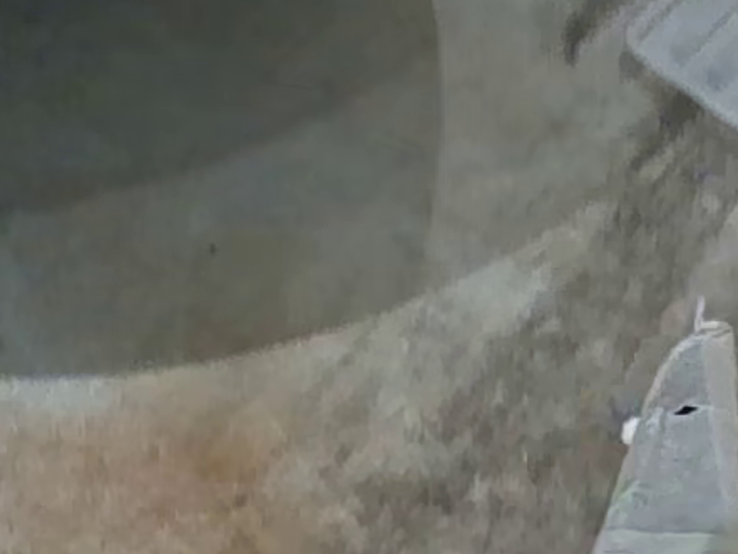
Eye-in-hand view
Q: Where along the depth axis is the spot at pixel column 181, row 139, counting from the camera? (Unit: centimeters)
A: Around 79.2 centimeters
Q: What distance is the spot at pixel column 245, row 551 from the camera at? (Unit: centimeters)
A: Around 66.6 centimeters
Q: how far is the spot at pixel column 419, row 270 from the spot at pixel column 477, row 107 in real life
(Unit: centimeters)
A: Around 12.8 centimeters
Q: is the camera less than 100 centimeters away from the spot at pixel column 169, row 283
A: Yes
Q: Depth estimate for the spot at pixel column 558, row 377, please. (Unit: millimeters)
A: Around 683 millimeters
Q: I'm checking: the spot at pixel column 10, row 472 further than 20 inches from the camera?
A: Yes
